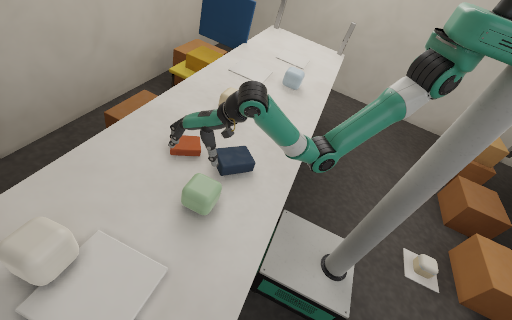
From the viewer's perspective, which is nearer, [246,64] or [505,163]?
[246,64]

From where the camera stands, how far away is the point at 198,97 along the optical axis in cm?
153.3

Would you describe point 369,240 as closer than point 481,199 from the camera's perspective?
Yes

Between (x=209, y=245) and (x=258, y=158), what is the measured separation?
0.51 m

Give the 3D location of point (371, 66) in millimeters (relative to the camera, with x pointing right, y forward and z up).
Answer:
(1574, 3651, 1274)

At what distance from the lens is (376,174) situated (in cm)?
278.2

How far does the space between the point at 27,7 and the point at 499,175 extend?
4985 mm

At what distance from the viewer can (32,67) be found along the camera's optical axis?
1.73 m

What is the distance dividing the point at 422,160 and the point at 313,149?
0.45 meters

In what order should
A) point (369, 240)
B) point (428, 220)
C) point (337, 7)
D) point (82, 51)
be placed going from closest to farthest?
point (369, 240) < point (82, 51) < point (428, 220) < point (337, 7)

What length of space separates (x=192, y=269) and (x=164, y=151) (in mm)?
539

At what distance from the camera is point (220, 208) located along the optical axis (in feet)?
3.38

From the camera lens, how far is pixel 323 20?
3544 mm

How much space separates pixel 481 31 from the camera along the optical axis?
643 millimetres

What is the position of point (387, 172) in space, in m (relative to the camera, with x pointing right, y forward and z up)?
(1.404, 2.859, -0.133)

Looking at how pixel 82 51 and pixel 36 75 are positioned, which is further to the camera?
pixel 82 51

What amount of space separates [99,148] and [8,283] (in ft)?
1.76

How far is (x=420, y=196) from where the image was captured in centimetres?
99.9

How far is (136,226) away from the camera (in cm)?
89.3

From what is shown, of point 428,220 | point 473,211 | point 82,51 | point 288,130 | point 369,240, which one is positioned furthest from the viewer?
point 428,220

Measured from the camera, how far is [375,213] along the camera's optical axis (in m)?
1.17

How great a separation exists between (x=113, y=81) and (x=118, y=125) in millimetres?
1519

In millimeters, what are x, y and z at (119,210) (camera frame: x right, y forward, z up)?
(-468, 917, -173)
